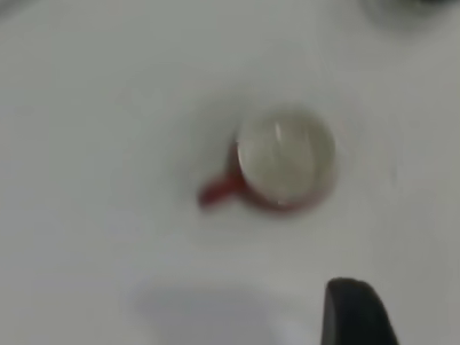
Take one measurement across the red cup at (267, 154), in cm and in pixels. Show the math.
Physical size ~ 8.2 cm
Edges: (267, 114), (267, 208)
Size in the image = 208 - 114 = 94 px
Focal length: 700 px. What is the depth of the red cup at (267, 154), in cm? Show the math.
Depth = focal length * physical size / size in the image = 700 * 8.2 / 94 = 61.1 cm
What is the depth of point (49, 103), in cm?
63.4
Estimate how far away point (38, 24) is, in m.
0.65
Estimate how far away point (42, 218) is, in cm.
61.2
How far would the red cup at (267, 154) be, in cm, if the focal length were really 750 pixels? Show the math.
Depth = focal length * physical size / size in the image = 750 * 8.2 / 94 = 65.4 cm
